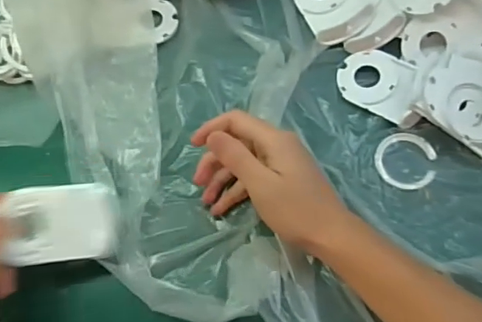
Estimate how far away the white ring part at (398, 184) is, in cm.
40.6
